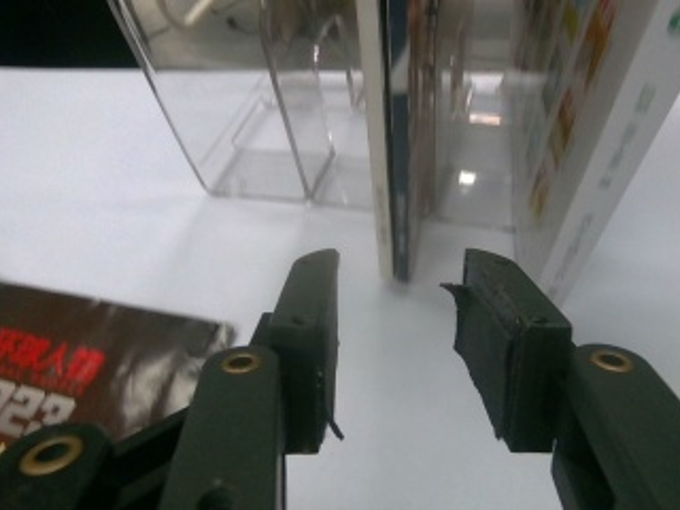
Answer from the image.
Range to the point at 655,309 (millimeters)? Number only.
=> 218
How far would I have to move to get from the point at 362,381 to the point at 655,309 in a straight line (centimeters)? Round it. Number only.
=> 15
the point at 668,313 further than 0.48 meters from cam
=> no
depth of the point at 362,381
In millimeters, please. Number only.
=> 224
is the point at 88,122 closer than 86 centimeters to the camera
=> yes
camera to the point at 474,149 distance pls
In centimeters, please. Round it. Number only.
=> 31
